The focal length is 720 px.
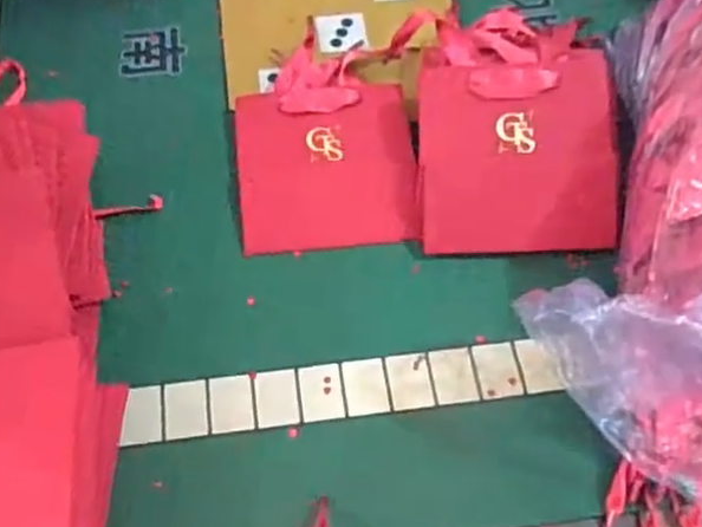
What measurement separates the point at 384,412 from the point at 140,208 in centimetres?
24.3

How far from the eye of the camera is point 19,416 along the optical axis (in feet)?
1.353

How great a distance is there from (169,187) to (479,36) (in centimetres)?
27.1

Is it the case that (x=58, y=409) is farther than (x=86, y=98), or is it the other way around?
(x=86, y=98)

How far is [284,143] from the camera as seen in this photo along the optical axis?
569 mm

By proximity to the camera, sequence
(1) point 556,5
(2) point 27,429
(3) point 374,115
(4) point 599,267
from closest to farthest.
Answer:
(2) point 27,429
(4) point 599,267
(3) point 374,115
(1) point 556,5

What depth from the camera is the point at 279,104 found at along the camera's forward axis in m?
0.580

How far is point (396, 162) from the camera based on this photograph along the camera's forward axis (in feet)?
1.841

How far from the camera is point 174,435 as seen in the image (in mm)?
473

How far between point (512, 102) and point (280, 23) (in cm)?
23.5

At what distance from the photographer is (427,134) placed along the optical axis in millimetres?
545

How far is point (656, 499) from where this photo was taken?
450 millimetres

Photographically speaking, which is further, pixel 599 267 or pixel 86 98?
pixel 86 98

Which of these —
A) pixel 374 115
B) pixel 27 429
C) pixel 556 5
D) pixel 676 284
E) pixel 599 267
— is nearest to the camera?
pixel 27 429

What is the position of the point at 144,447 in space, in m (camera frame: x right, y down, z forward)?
(-0.135, 0.120, 0.465)

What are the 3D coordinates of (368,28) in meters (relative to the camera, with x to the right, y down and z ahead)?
(0.015, -0.213, 0.656)

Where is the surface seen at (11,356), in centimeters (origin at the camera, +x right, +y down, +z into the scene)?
(-20.7, 5.6, 42.9)

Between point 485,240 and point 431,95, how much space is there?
11.7 cm

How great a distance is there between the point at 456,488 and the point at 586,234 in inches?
7.93

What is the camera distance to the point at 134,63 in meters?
0.615

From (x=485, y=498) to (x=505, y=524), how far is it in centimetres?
2.0

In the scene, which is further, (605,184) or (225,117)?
(225,117)

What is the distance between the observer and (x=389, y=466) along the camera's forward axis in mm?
480
